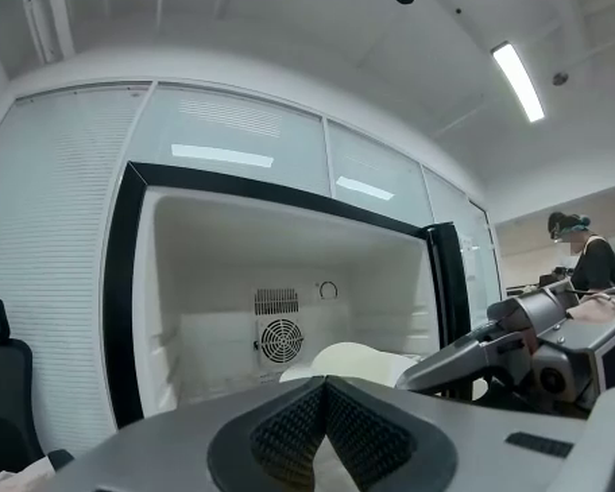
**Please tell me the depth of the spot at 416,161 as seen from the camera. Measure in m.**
~1.79 m.

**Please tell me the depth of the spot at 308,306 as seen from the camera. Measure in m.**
~0.39 m.

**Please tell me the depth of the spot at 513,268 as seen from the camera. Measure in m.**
~2.69 m.

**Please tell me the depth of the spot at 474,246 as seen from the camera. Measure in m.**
~2.03 m.

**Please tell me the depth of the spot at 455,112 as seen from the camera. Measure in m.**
~2.21 m.

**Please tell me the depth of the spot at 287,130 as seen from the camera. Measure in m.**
~1.17 m.

